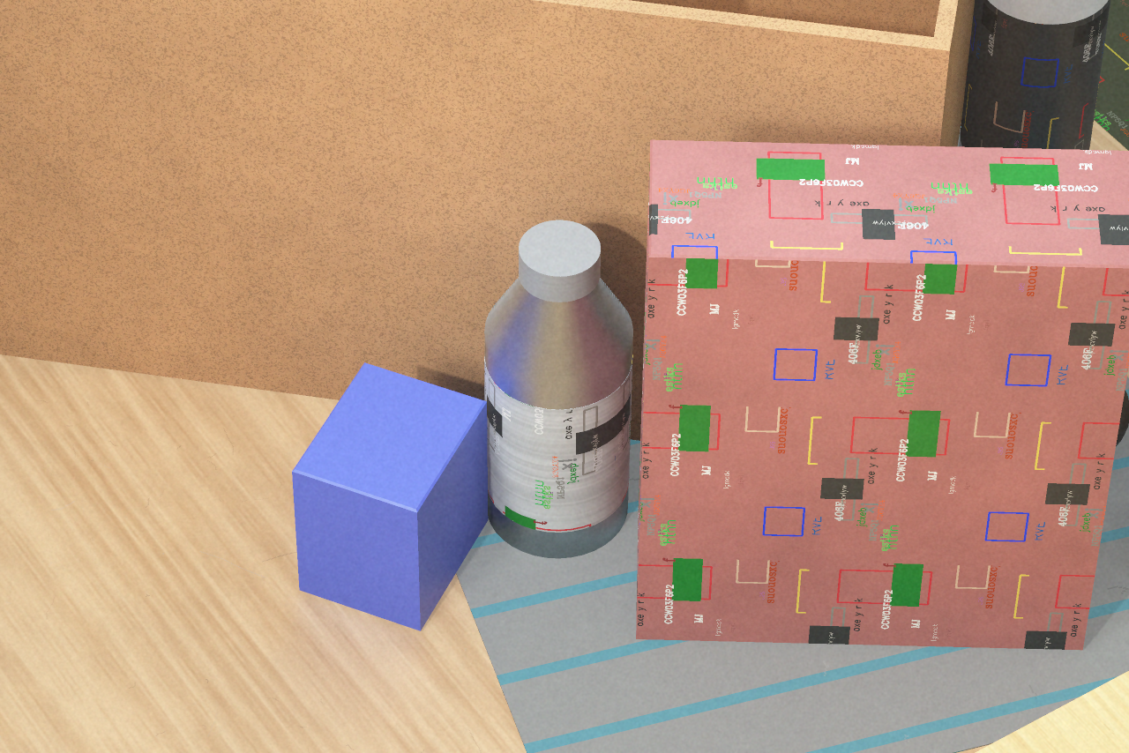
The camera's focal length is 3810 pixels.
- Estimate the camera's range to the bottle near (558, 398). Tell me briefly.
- Around 4.6 feet.
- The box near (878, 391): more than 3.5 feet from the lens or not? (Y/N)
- Y
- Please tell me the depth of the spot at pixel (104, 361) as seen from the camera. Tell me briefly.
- Around 5.0 feet.
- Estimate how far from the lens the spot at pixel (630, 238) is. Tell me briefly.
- 4.7 feet.
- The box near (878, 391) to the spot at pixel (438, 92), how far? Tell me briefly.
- It comes to 0.7 feet.
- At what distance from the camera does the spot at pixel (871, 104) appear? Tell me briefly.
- It's 4.5 feet away.
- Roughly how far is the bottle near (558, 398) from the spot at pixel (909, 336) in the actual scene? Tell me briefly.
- ~0.5 feet
